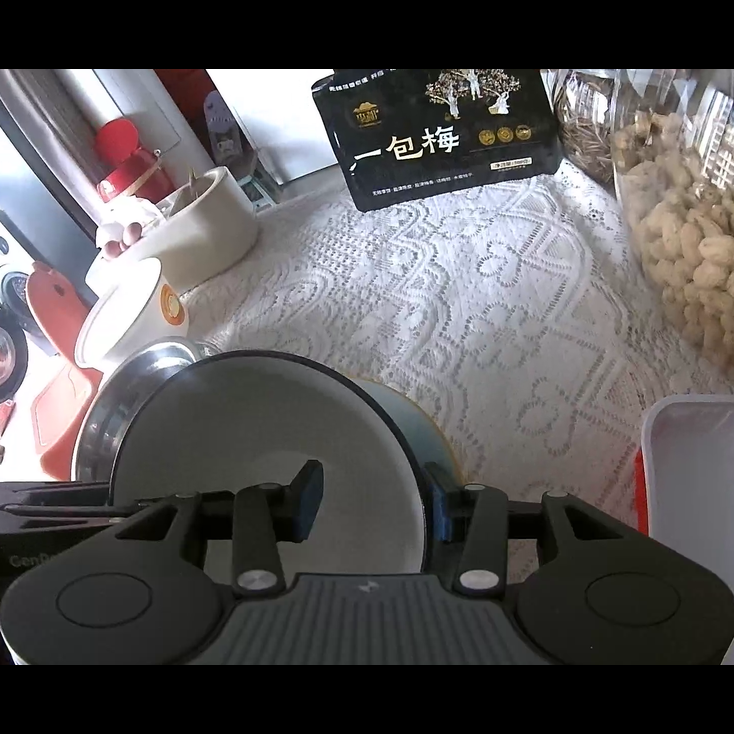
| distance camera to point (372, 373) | 28 cm |
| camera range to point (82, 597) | 4 cm |
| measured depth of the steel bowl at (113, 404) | 31 cm |
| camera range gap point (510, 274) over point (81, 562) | 24 cm |
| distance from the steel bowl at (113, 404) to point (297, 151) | 146 cm |
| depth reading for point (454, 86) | 29 cm |
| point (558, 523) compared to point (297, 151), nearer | Point (558, 523) |
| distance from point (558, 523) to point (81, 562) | 10 cm |
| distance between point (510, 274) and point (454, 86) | 21 cm |
